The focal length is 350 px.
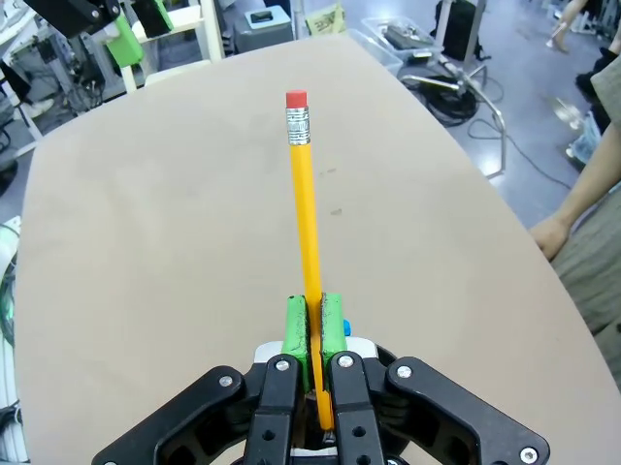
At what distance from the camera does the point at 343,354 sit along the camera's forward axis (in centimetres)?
10.5

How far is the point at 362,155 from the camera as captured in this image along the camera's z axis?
0.40 m

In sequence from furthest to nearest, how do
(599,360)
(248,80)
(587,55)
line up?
(587,55)
(248,80)
(599,360)

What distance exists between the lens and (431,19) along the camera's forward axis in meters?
2.29

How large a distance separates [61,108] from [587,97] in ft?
12.28

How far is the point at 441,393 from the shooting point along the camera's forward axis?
0.08 m

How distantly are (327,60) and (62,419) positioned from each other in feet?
1.96

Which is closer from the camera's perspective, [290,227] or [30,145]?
[290,227]

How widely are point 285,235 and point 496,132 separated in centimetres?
175.0

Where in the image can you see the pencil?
(303, 193)

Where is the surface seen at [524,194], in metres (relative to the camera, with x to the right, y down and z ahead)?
(1.002, -0.222, 1.442)

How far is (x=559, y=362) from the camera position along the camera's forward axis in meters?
0.27

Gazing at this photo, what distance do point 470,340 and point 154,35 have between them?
0.37 m

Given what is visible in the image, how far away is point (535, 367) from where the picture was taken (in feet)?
0.88

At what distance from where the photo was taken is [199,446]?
83 mm

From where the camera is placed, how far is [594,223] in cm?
37.1

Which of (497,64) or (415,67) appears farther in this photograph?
(497,64)

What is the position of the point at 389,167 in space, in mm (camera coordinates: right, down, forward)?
(90, -85, 392)
